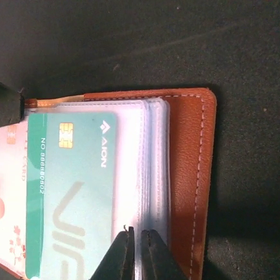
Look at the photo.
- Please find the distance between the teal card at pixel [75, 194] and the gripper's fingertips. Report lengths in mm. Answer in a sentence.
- It's 35 millimeters.
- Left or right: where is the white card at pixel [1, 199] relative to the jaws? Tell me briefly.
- The white card at pixel [1, 199]? left.
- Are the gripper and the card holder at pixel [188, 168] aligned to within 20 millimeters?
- no
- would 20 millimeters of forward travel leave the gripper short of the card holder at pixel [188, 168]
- no
